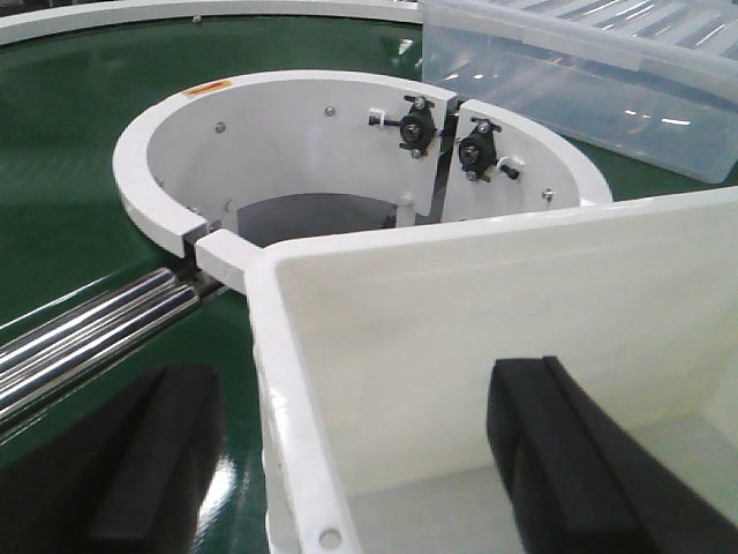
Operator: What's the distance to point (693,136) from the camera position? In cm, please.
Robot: 81 centimeters.
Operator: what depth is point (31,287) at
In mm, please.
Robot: 576 millimeters.
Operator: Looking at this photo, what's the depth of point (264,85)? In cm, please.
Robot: 96 centimeters.
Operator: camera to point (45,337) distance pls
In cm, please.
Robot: 52 centimeters.
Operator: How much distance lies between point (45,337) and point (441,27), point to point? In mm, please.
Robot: 798 millimeters.
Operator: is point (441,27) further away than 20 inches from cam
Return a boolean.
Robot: True
